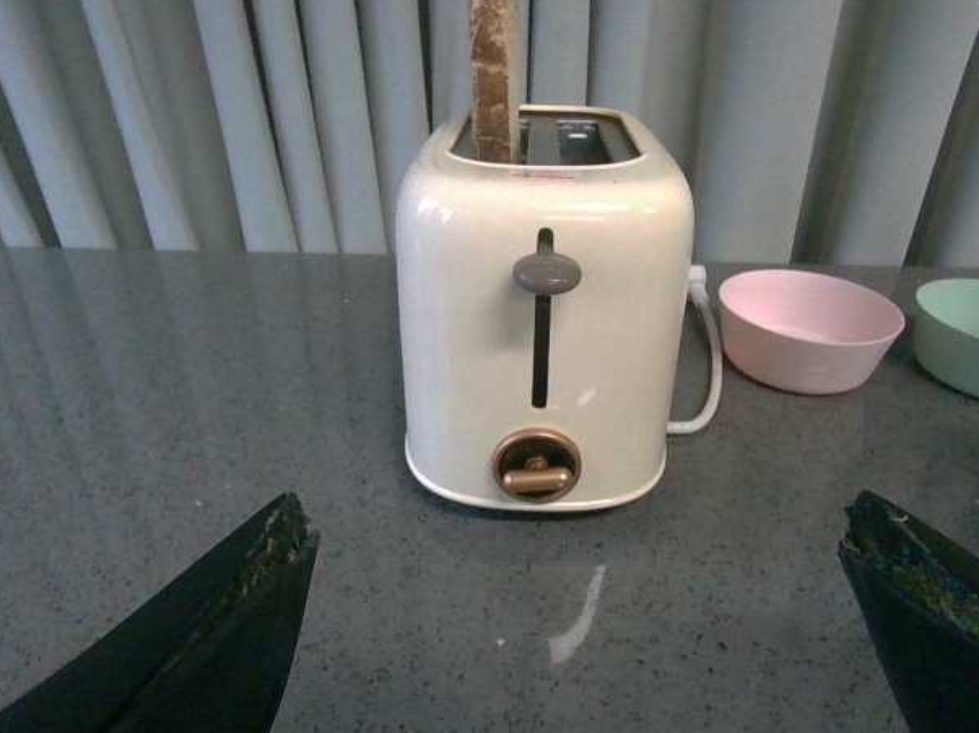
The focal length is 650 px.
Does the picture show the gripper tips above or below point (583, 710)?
In the picture, the gripper tips are above point (583, 710).

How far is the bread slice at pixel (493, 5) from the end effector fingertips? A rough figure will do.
It's 26 centimetres.

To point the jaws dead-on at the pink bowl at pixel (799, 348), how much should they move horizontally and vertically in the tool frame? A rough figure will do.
It's 17 centimetres to the right and 12 centimetres down in the gripper's frame.

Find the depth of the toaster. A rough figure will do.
22 centimetres.

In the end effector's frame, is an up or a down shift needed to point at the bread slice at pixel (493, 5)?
Move up.

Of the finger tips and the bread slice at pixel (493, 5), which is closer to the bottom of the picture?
The finger tips are nearer the bottom of the picture than the bread slice at pixel (493, 5).

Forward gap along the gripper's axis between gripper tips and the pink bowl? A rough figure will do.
27 centimetres forward.

